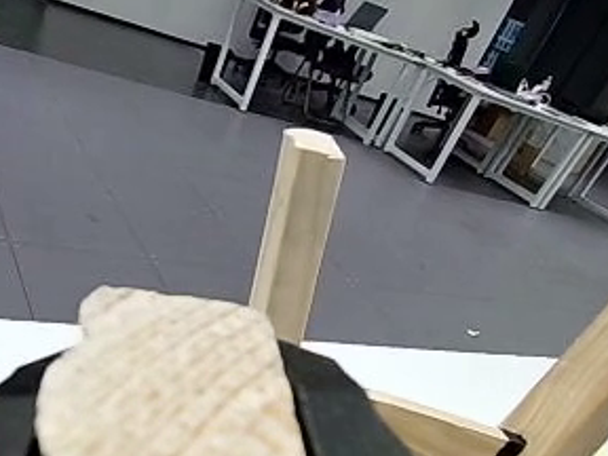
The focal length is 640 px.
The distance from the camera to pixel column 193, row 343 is 3.0 in.
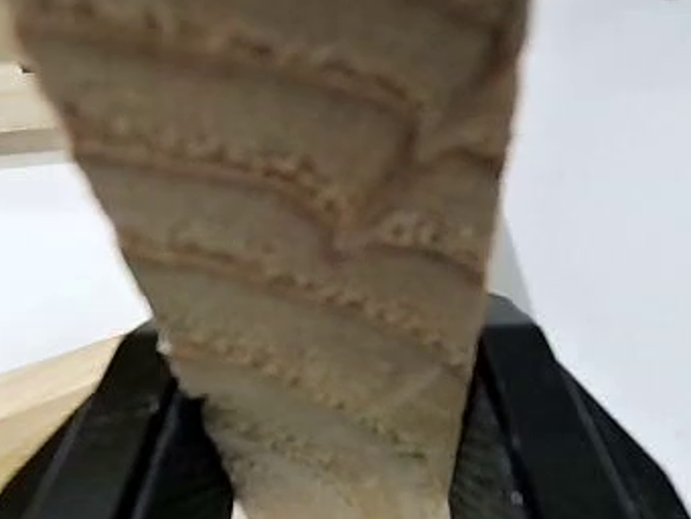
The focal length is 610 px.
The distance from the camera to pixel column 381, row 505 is 3.1 in.
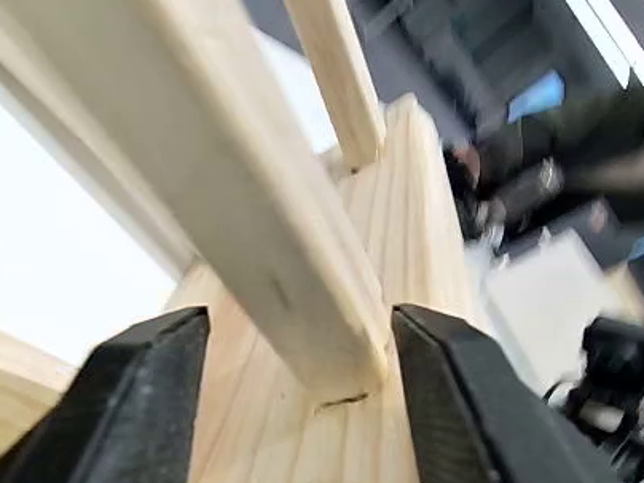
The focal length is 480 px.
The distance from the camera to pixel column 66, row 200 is 8.7 in.
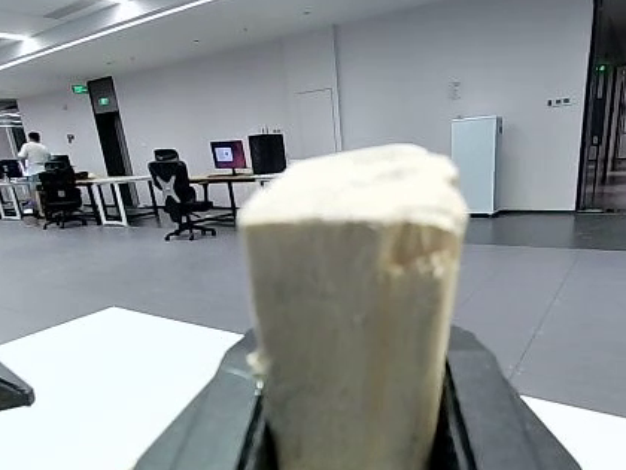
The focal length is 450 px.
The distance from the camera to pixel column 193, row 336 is 27.4 in.
